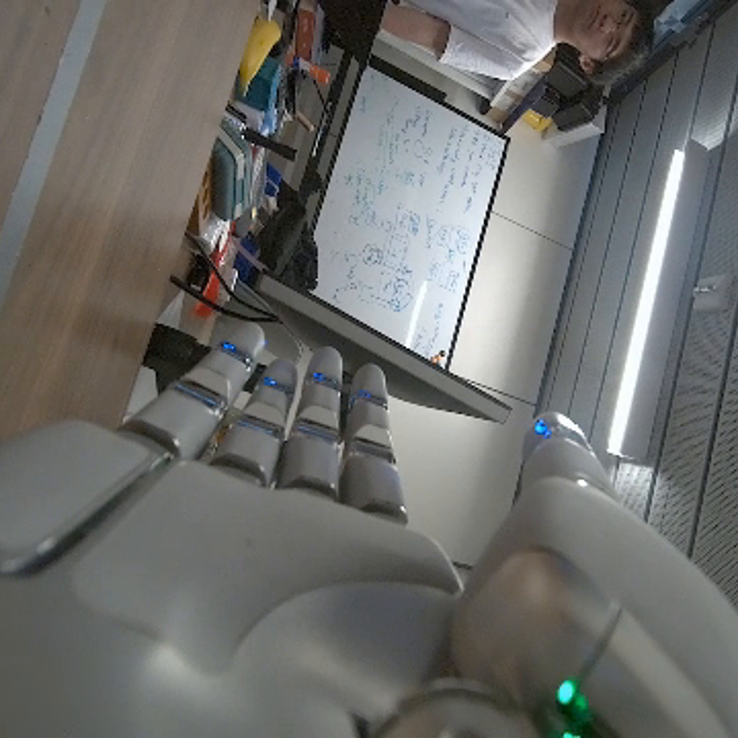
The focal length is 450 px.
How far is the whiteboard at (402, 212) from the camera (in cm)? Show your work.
Real span ≈ 76.5 cm
Edges: (327, 193), (483, 234)
Span in pixels = sqrt((483 - 327)^2 + (234 - 193)^2) = 161 px
Distance = focal length * real span / span in pixels = 450 * 76.5 / 161 = 213.8 cm
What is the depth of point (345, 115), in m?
2.04
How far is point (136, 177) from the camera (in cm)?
31.8
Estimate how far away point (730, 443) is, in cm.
148.0
